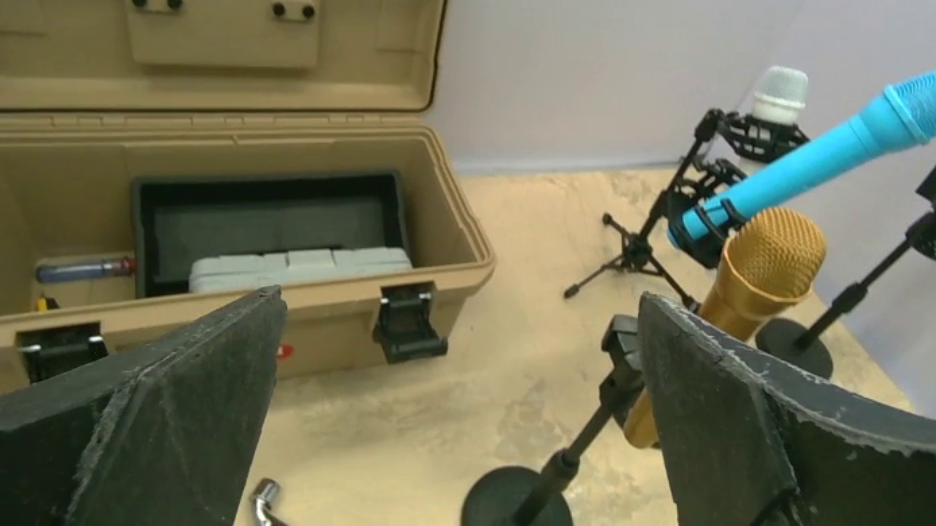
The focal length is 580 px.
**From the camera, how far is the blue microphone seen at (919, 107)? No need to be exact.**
It's roughly 15 inches from the lens.

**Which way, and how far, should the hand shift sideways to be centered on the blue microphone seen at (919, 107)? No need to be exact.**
About 12 inches to the right.

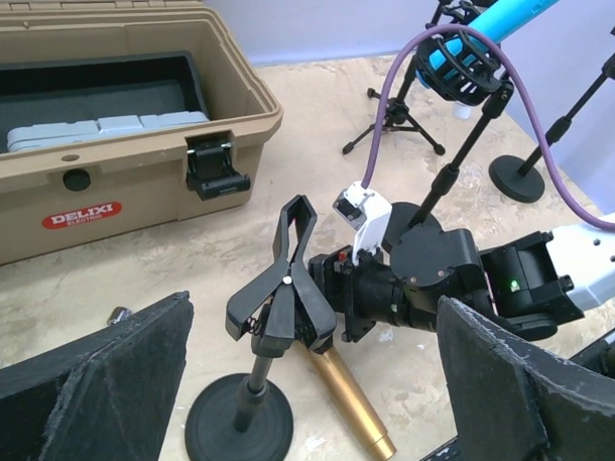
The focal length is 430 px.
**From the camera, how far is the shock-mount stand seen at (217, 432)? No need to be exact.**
It's roughly 17 inches from the lens.

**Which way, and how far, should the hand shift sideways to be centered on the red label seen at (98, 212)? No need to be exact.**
About 10 inches to the left.

